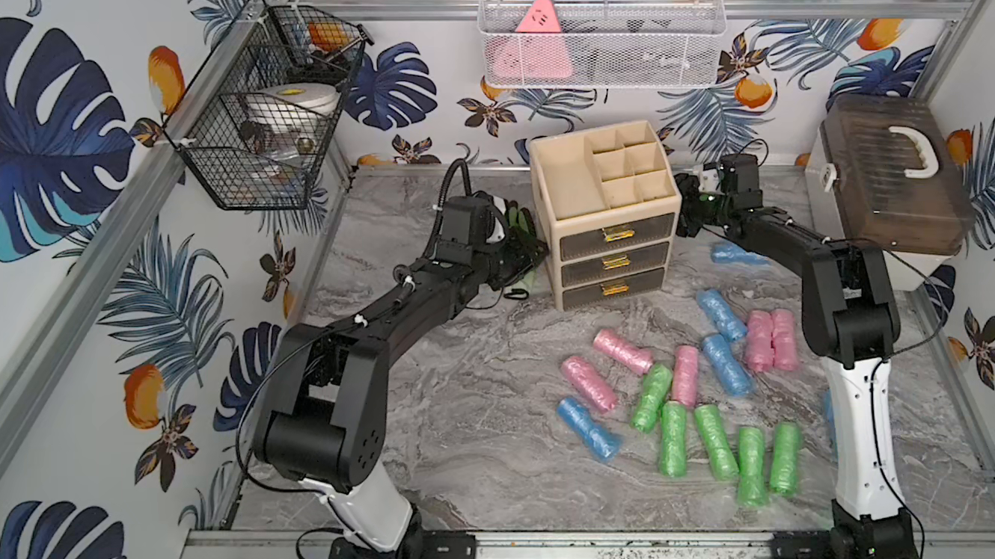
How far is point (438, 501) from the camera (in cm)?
81.8
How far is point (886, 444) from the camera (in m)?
0.657
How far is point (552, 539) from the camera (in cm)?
78.8
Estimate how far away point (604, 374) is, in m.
0.940
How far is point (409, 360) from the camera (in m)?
0.956
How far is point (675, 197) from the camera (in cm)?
85.4
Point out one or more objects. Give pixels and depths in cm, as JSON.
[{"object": "pink roll right pair", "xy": [758, 350], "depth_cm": 93.5}, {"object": "black wire basket", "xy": [255, 126], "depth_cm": 81.7}, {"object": "brown lidded storage box", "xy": [892, 165], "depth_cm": 102.6}, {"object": "white bowl in basket", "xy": [322, 100], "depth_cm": 84.0}, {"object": "white wire shelf basket", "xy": [530, 39], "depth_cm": 93.3}, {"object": "pink triangle sponge", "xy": [539, 40], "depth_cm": 93.5}]
